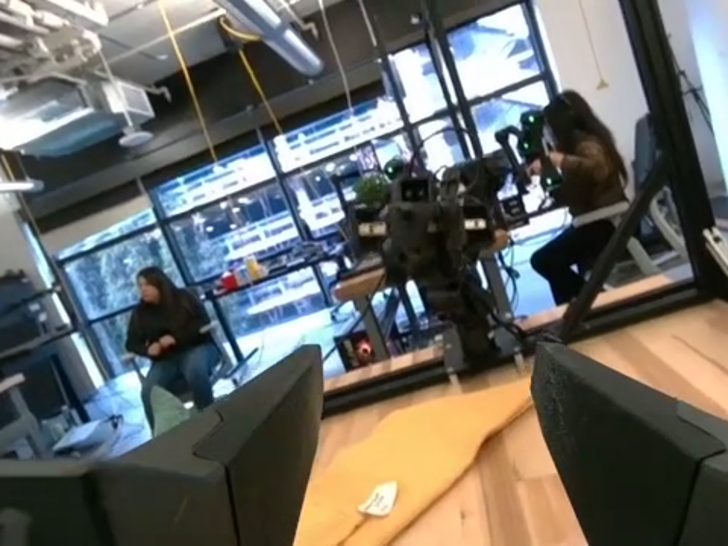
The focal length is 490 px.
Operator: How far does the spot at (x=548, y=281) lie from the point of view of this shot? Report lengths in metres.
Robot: 2.523
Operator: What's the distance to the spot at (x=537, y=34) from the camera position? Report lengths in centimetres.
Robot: 380.0
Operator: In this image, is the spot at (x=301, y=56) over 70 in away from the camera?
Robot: yes
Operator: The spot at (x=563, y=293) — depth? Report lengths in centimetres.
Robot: 247.0
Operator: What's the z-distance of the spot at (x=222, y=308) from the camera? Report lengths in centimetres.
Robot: 452.0
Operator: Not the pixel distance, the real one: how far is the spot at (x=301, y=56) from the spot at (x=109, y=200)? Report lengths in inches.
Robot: 90.0
